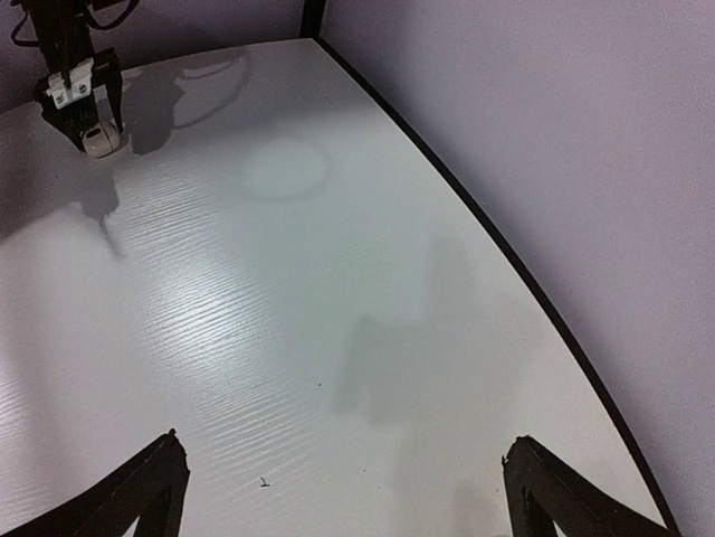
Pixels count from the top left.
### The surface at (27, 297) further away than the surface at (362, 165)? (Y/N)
N

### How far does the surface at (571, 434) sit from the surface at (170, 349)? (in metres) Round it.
~0.39 m

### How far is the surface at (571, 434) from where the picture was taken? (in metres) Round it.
~0.32 m

